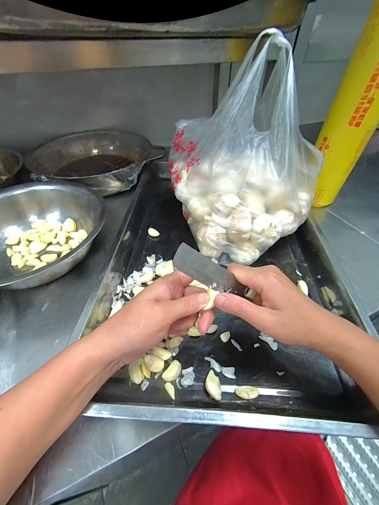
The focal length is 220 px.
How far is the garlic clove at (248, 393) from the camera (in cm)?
26.9
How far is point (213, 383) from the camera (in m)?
0.264
